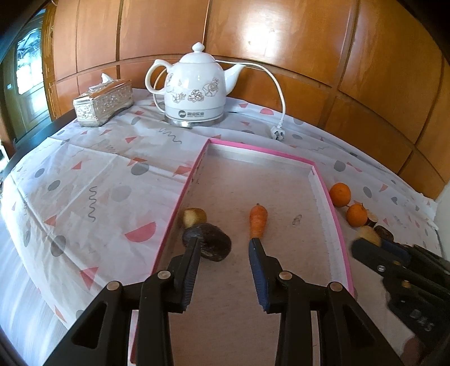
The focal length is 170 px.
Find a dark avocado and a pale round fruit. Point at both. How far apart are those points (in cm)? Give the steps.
Dark avocado: pixel (216, 243), depth ≈ 13.9 cm
Pale round fruit: pixel (193, 216), depth ≈ 16.6 cm
Gap in the image plane ≈ 3.0 cm
Depth gap = 16.6 - 13.9 = 2.7 cm
Distance = sqrt(gap in the image plane^2 + depth gap^2) = sqrt(3.0^2 + 2.7^2) = 4.0 cm
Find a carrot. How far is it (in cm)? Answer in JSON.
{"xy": [258, 214], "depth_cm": 18.6}
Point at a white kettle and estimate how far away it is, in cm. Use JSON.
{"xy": [196, 89], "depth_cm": 30.0}
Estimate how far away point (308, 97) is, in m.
0.383
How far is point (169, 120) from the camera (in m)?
0.368
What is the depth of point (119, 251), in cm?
15.3
